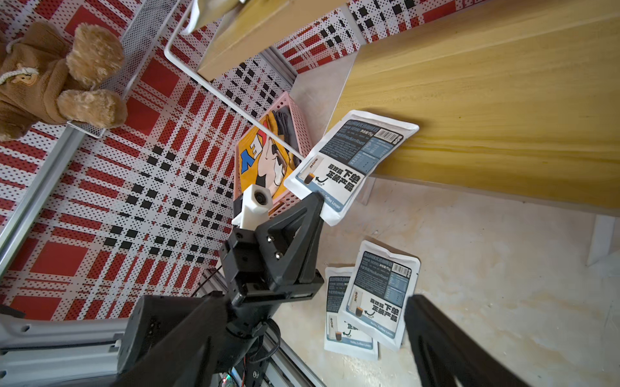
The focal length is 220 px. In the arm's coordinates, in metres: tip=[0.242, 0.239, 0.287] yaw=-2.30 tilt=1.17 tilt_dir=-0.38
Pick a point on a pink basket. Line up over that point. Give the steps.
Pink basket: at (287, 199)
Going straight down, the gripper lands at: (407, 328)
Gap right in the picture ≈ -0.252 m
Gap up in the picture ≈ 0.250 m
Picture right, in the arm's axes = (cos(yaw), sin(yaw)) = (cos(-2.30), sin(-2.30)) = (-0.666, -0.746)
Picture up, in the arm's axes = (-sin(yaw), cos(yaw)) = (0.746, -0.666)
Move = gap right × picture right + gap up × picture up = -0.252 × (-0.666, -0.746) + 0.250 × (0.746, -0.666) = (0.354, 0.021) m
Goal = tip + move = (0.242, 0.239) + (0.354, 0.021) = (0.596, 0.260) m
Length of the move = √(0.354² + 0.021²) = 0.355 m
Lined up already (within 0.02 m)? 0.355 ≥ 0.02, so no
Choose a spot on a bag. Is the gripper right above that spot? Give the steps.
Bag: at (365, 136)
Going straight down, the gripper lands at: (407, 328)
Gap right in the picture ≈ 0.006 m (as if seen from straight overhead; perspective puts the point's pixel left of the landing spot)
Gap up in the picture ≈ 0.163 m
Picture right, in the arm's axes = (cos(yaw), sin(yaw)) = (cos(-2.30), sin(-2.30)) = (-0.666, -0.746)
Picture up, in the arm's axes = (-sin(yaw), cos(yaw)) = (0.746, -0.666)
Move = gap right × picture right + gap up × picture up = 0.006 × (-0.666, -0.746) + 0.163 × (0.746, -0.666) = (0.118, -0.113) m
Goal = tip + move = (0.242, 0.239) + (0.118, -0.113) = (0.360, 0.126) m
Length of the move = √(0.118² + (-0.113)²) = 0.163 m
Lined up (within 0.02 m)? 0.163 ≥ 0.02, so no
